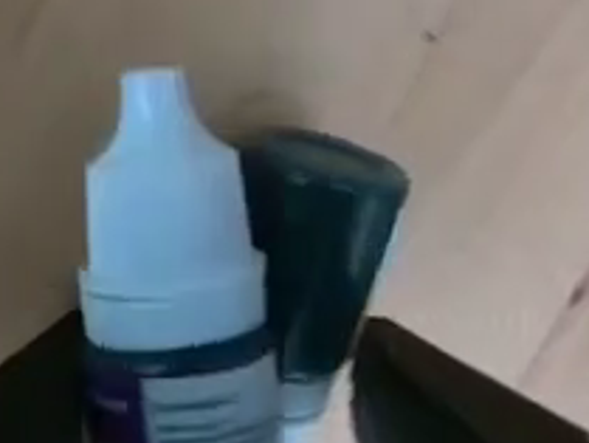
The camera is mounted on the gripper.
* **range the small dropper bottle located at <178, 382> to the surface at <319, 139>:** 3.6 centimeters
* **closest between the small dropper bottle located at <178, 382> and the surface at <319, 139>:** the small dropper bottle located at <178, 382>
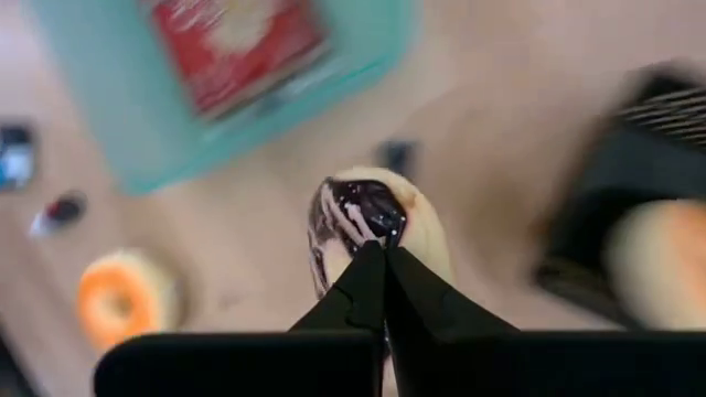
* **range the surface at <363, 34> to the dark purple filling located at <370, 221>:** 14.7 centimeters
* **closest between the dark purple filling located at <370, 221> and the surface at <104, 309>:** the dark purple filling located at <370, 221>
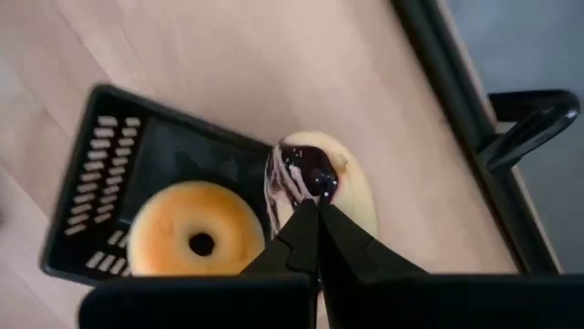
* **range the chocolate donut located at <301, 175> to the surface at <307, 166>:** 0.4 centimeters
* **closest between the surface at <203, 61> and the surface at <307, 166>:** the surface at <307, 166>
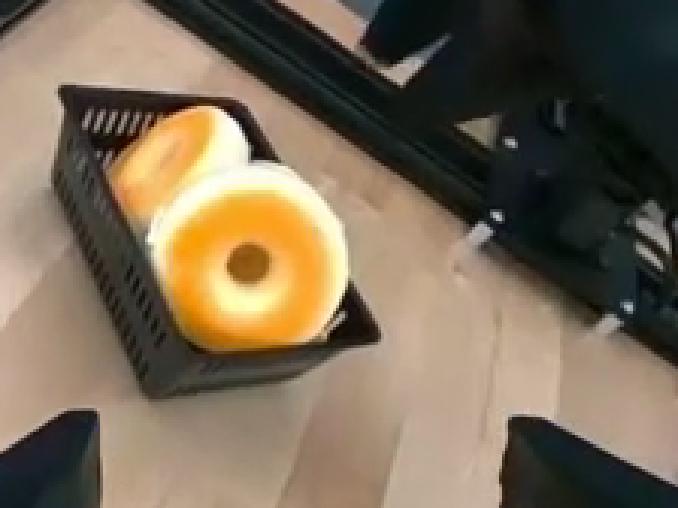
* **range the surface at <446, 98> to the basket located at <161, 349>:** 15.2 centimeters
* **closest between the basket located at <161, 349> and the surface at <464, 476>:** the basket located at <161, 349>
